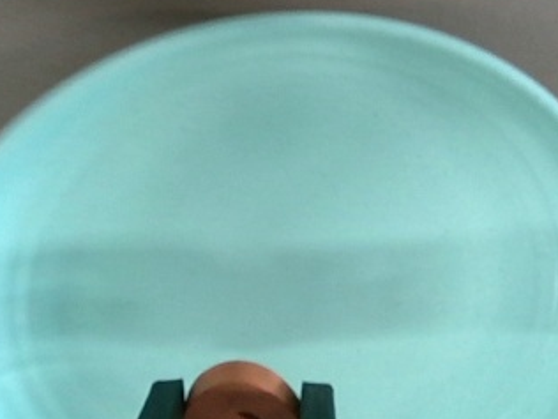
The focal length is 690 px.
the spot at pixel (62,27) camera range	16.9cm
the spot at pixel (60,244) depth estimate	18.7cm
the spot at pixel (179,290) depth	20.0cm
